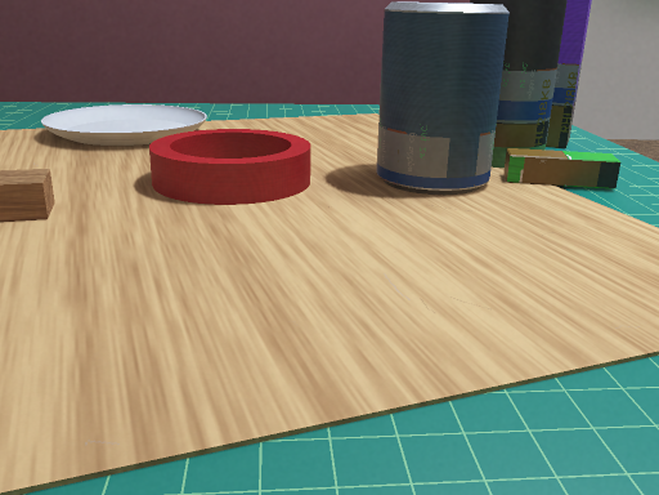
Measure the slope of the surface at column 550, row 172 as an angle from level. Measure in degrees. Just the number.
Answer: 90
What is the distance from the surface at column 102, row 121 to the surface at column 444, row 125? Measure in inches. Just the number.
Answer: 13.4
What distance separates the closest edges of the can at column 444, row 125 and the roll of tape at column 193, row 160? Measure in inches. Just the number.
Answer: 1.7
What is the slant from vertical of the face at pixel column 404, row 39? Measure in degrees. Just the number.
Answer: 0
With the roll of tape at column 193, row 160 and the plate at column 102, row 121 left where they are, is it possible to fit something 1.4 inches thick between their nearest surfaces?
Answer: Yep
